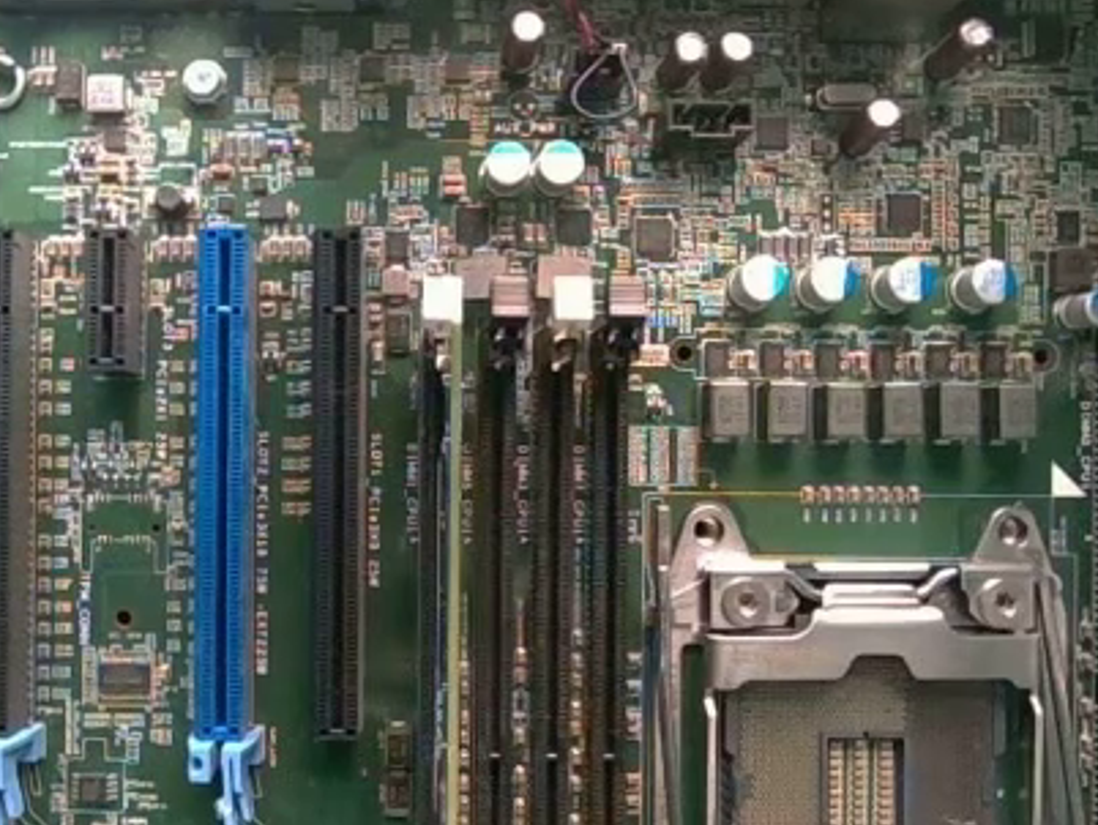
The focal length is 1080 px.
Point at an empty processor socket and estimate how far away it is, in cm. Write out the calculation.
Pixel: (869, 760)
Edge pixels: (692, 758), (1036, 758)
Size in pixels = 1036 - 692 = 344 px
Actual size: about 6.3 cm
Distance from the camera = focal length * actual size / size in pixels = 1080 * 6.3 / 344 = 19.8 cm
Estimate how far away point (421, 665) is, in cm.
19.6
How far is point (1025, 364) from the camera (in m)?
0.196
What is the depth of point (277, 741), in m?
0.197
